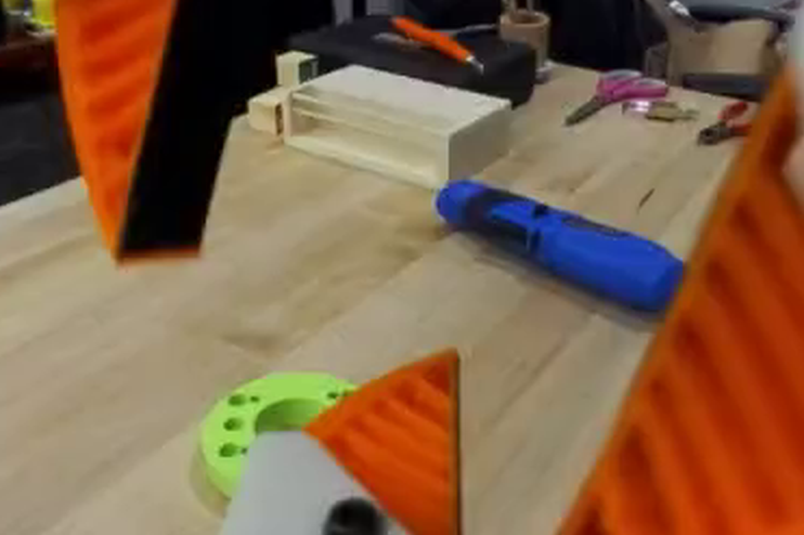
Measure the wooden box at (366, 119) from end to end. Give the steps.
True span ≈ 23.7 cm
Edge pixels: (265, 96), (502, 152)
Span in the image = √((502 - 265)² + (152 - 96)²) = 244 px
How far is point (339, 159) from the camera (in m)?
0.725
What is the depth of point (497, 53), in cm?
82.7
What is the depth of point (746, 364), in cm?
11.0
